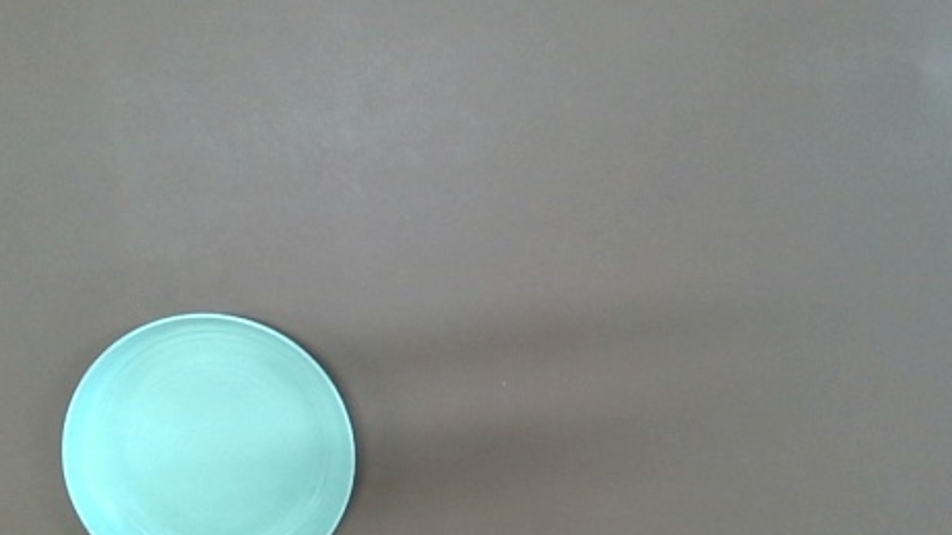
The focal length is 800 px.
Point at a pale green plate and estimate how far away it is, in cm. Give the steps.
Location: (207, 453)
Opposite edges: (62, 455), (356, 455)
Apparent span = 356 - 62 = 294 px
Actual span ≈ 19.9 cm
Distance from the camera = focal length * actual span / apparent span = 800 * 19.9 / 294 = 54.1 cm
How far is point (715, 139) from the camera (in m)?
0.531
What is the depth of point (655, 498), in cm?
57.1
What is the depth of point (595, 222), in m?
0.540
